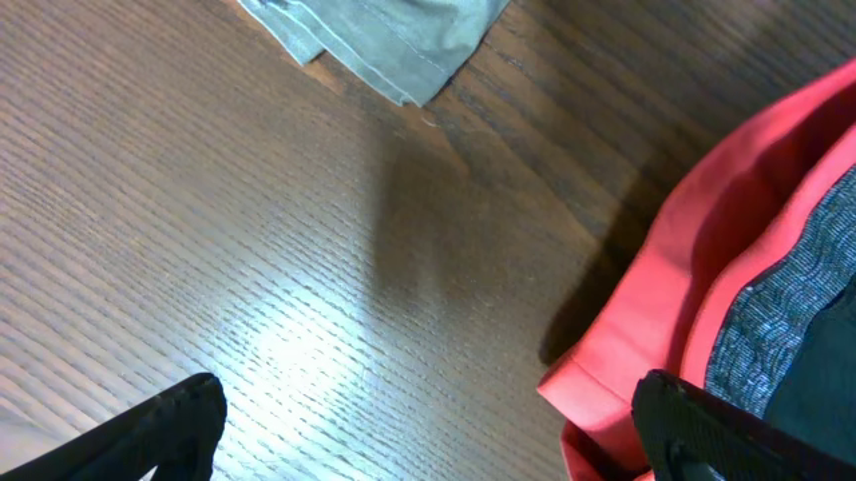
gripper to the dark garment seen at (x=812, y=402): go left or go right?
Answer: Right
Distance of the dark garment seen at (x=812, y=402) from the lens?
Answer: 16.7 cm
Looking at the wrist feed, should the fingers be moved up or down to point at the dark garment seen at (x=812, y=402)?
Answer: Down
